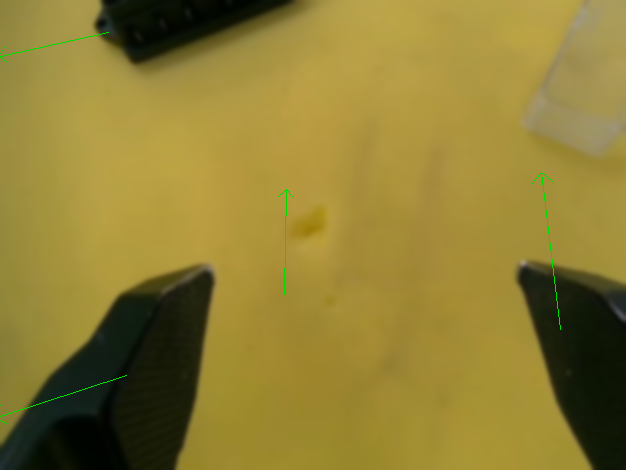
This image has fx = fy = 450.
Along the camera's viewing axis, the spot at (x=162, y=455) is 7 centimetres out.
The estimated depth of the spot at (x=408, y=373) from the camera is 15 centimetres.
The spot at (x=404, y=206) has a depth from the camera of 18 centimetres.
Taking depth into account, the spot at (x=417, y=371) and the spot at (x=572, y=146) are 11 centimetres apart.
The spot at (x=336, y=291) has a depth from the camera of 17 centimetres.
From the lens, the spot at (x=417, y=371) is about 15 centimetres away.
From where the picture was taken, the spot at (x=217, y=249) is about 18 centimetres away.
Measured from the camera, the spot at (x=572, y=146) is 18 centimetres away.
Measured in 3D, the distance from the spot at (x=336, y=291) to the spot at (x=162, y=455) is 11 centimetres.
